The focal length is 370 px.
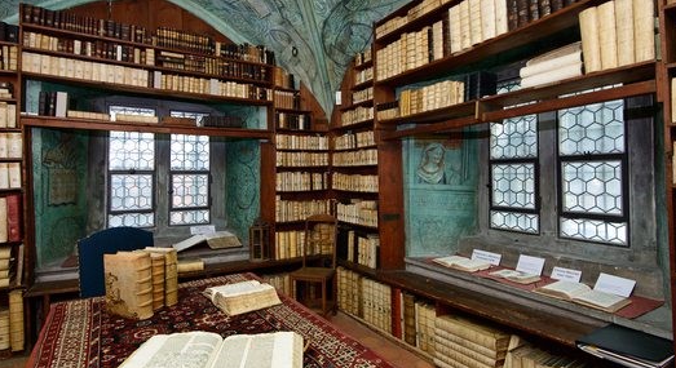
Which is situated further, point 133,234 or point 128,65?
point 128,65

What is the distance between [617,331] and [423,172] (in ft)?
7.72

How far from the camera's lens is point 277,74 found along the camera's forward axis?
5231 millimetres

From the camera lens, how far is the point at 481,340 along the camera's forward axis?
302 centimetres

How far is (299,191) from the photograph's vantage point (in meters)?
5.33

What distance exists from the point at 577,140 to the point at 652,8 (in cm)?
155

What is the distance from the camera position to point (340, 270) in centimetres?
498

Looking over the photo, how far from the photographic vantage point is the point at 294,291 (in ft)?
16.1

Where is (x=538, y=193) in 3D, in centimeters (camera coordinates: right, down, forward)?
(198, 9, 370)

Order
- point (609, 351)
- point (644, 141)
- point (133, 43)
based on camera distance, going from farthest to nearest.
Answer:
point (133, 43)
point (644, 141)
point (609, 351)

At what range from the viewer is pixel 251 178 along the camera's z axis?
5390 millimetres

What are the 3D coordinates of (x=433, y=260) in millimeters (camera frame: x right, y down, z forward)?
(1054, 838, 4128)

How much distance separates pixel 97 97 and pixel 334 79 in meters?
3.20

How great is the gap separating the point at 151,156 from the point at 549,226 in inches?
202

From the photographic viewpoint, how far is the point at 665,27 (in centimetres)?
195

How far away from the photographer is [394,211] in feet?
14.3

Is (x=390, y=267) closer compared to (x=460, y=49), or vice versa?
(x=460, y=49)

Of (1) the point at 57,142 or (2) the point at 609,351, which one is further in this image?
(1) the point at 57,142

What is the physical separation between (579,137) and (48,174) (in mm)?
5494

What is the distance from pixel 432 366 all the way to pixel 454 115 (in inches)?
95.2

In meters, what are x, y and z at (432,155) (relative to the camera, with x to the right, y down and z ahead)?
(1.10, -0.33, 4.32)

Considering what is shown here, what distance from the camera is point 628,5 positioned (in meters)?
2.10

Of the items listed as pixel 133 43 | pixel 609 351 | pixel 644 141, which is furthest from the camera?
pixel 133 43
